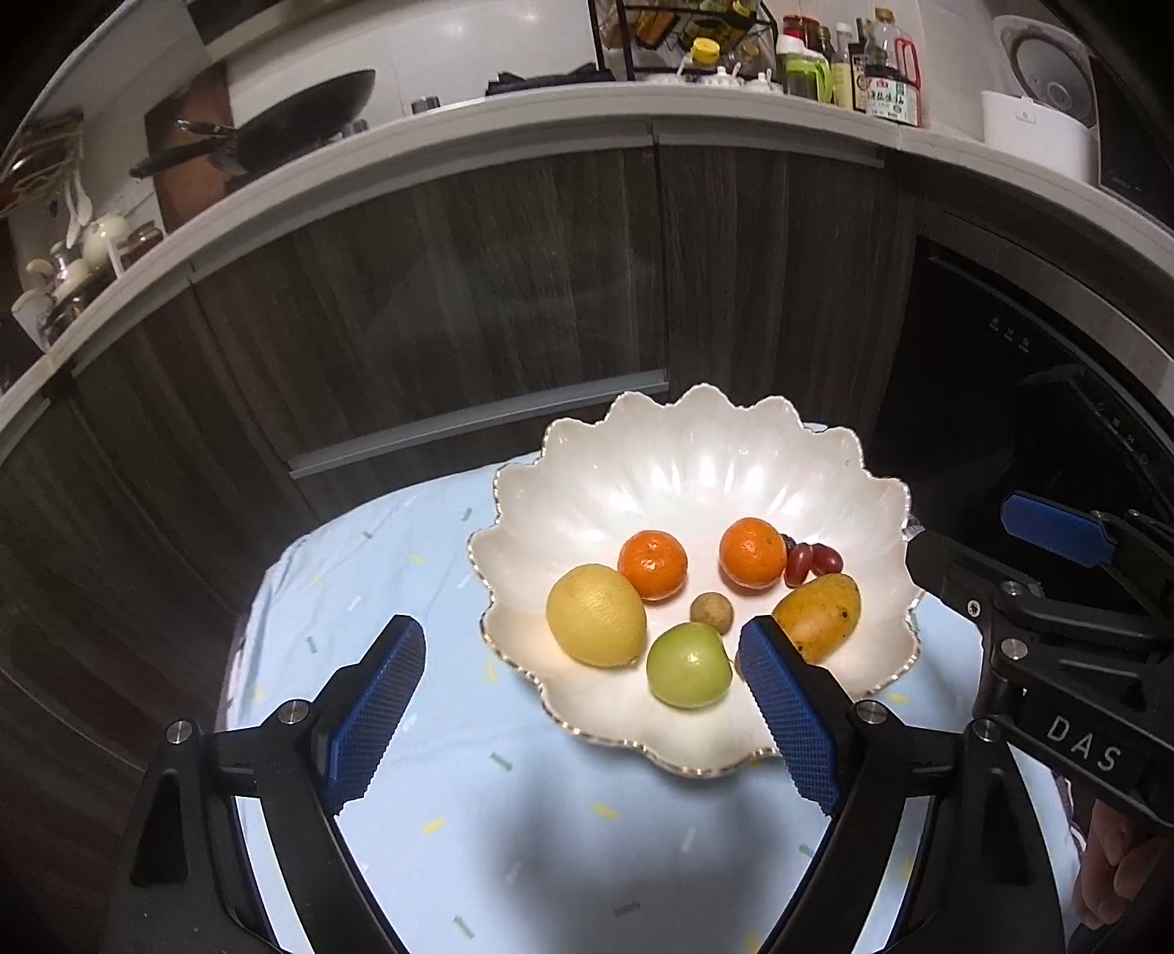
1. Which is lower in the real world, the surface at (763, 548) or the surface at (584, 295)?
the surface at (763, 548)
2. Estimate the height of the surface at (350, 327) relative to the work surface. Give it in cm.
10.7 centimetres
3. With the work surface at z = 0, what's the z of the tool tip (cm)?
15.1 centimetres
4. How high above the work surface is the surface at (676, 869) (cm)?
0.0 centimetres
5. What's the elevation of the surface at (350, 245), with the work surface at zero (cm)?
20.8 centimetres
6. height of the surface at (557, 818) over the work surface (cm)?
0.0 centimetres
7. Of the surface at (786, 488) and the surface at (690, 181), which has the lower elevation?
the surface at (786, 488)
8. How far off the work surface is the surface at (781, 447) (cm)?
4.8 centimetres
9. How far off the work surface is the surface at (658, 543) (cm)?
4.4 centimetres
